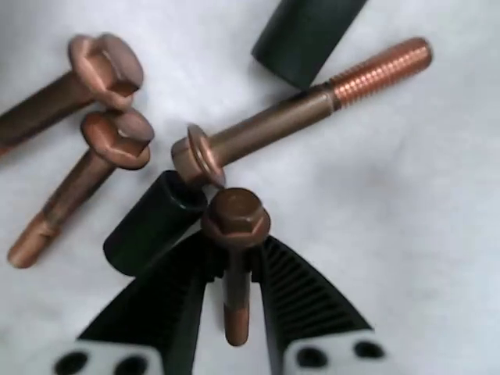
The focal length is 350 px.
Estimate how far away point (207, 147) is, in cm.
10.0
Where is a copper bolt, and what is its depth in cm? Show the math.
Position in the image: (200, 156)
Endpoints: (175, 168), (418, 72)
Size in pixels = √((418 - 175)² + (168 - 72)²) = 261 px
Actual size ≈ 7.3 cm
Depth = focal length · actual size / size in pixels = 350 · 7.3 / 261 = 9.8 cm
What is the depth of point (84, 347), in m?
0.075
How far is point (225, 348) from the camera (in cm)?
15.7
